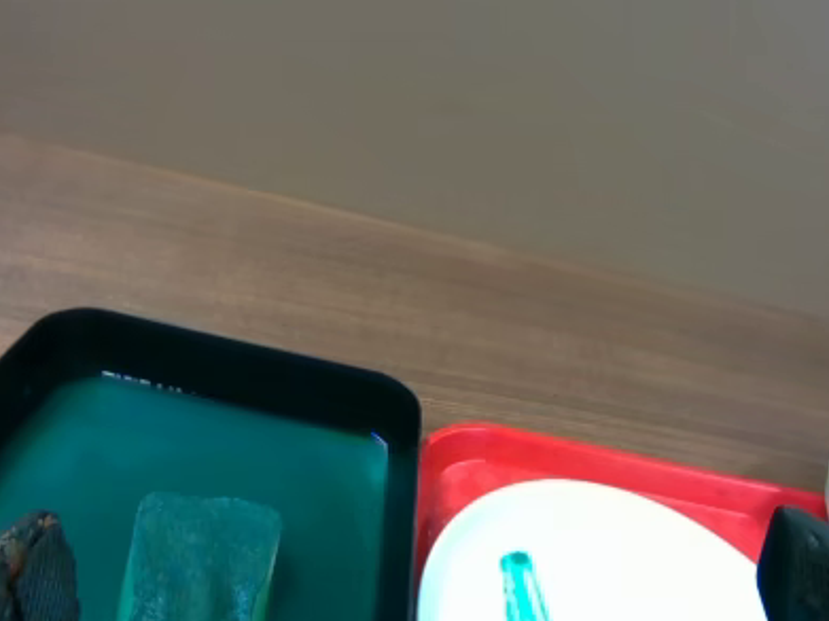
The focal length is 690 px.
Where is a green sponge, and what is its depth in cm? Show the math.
Location: (202, 547)
Endpoints: (125, 586), (266, 600)
Apparent span = sqrt((266 - 125)^2 + (600 - 586)^2) = 142 px
Actual span ≈ 4.8 cm
Distance = focal length * actual span / apparent span = 690 * 4.8 / 142 = 23.3 cm
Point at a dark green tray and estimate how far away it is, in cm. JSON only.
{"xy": [128, 407], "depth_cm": 33.4}
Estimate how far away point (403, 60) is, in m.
0.541
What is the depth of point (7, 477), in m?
0.284
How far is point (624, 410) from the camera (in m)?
0.452
